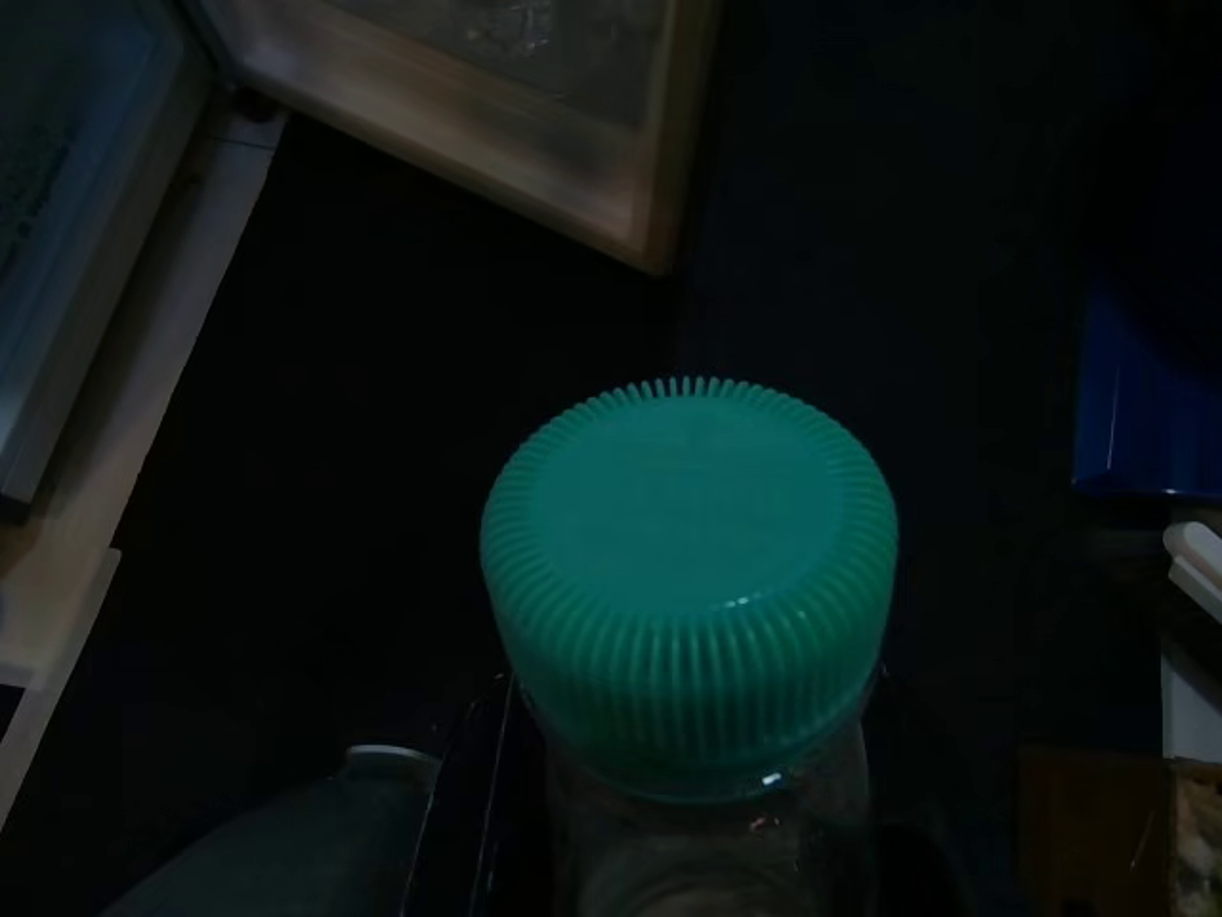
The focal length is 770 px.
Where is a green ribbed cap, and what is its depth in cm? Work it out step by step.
Pixel: (690, 535)
Edges: (487, 586), (890, 586)
Span in pixels = 890 - 487 = 403 px
Actual span ≈ 3.3 cm
Distance = focal length * actual span / span in pixels = 770 * 3.3 / 403 = 6.3 cm
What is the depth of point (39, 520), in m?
0.642
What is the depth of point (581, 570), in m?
0.061
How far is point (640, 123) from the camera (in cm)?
53.8
